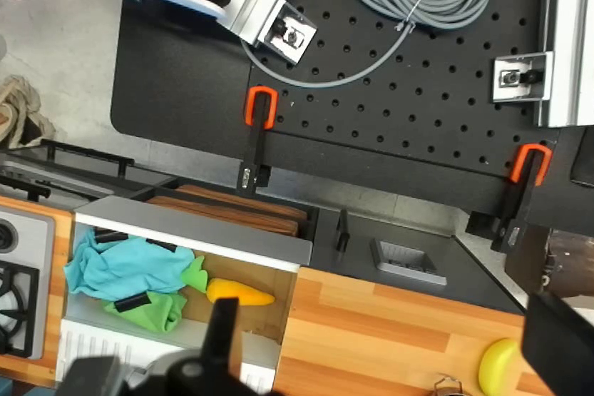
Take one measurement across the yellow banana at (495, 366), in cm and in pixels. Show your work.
Actual size ≈ 8.3 cm
Edge pixels: (486, 394), (506, 338)
Size in pixels = √((506 − 486)² + (394 − 338)²) = 59 px
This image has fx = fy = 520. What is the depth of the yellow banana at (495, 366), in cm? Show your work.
Depth = focal length × actual size / size in pixels = 520 × 8.3 / 59 = 73.2 cm
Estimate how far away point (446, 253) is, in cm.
106.5
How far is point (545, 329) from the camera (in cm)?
14.8
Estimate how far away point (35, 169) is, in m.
1.054
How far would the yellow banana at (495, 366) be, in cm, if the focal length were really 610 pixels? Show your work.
Depth = focal length × actual size / size in pixels = 610 × 8.3 / 59 = 85.8 cm
